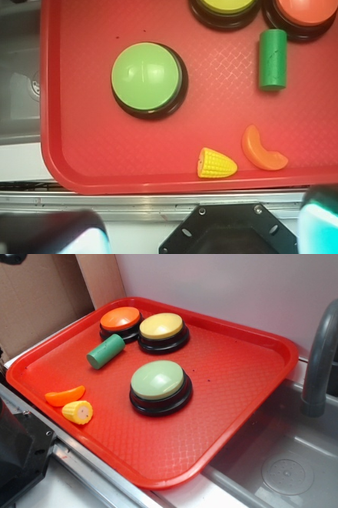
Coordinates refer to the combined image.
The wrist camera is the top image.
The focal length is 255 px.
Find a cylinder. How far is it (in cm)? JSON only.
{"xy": [272, 60], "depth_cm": 27.3}
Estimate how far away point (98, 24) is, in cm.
30.6
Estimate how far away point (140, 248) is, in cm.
29.4
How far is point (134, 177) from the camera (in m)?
0.297
